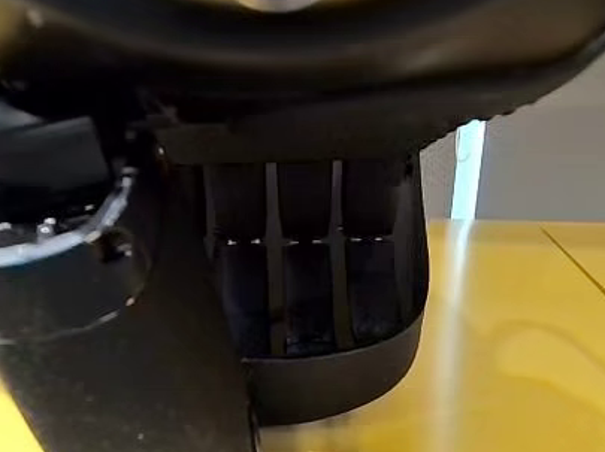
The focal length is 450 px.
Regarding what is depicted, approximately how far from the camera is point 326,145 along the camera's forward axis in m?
0.078

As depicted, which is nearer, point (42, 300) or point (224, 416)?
point (42, 300)

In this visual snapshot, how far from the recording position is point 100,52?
2.01 inches

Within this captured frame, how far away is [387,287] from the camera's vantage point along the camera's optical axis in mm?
124

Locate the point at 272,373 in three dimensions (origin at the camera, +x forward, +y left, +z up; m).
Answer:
(0.105, 0.007, -0.036)

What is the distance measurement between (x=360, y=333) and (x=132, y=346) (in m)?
0.072

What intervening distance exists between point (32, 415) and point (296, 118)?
57 millimetres

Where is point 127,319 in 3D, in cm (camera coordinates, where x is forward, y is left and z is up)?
(5.8, 2.4, -1.3)

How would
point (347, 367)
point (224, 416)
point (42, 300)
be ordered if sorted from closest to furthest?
point (42, 300) < point (224, 416) < point (347, 367)

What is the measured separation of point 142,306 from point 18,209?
21 millimetres

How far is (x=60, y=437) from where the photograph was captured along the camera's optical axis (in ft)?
0.198

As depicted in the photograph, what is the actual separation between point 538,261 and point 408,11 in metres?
0.327

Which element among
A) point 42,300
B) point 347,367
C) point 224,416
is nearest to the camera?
point 42,300

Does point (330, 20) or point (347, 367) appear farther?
point (347, 367)

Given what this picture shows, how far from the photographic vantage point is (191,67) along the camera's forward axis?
0.054 metres

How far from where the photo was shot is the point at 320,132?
0.236 feet

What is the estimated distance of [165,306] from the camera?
63 mm

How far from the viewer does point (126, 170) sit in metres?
0.058

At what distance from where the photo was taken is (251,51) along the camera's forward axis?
53 millimetres

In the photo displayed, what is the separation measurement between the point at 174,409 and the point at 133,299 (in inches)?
0.78

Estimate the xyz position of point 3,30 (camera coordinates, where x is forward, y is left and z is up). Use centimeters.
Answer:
(4.8, 3.2, 2.1)

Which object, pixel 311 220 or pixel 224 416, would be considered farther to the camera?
pixel 311 220

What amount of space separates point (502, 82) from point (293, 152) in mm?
33
